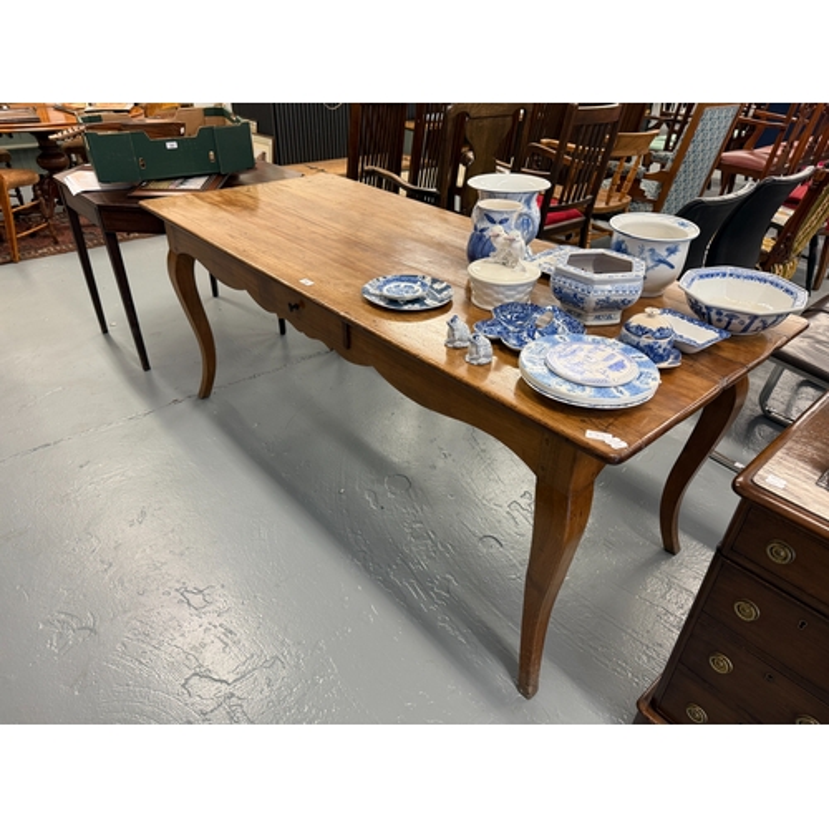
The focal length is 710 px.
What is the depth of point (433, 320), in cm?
171.3
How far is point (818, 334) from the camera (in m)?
2.321
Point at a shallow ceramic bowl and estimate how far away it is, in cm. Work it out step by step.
Position in the image: (741, 297)
Edge pixels: (680, 287), (804, 305)
Size in pixels = sqrt((804 - 680)**2 + (305 - 287)**2) = 125 px
Real size ~ 30.7 cm
Depth = focal length * real size / size in pixels = 710 * 30.7 / 125 = 174.4 cm
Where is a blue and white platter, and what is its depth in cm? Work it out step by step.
Position in the image: (589, 372)
Edge pixels: (519, 360), (659, 382)
Size in pixels = sqrt((659 - 519)**2 + (382 - 360)**2) = 142 px
Real size ~ 28.9 cm
Depth = focal length * real size / size in pixels = 710 * 28.9 / 142 = 144.5 cm
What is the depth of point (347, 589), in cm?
207.9
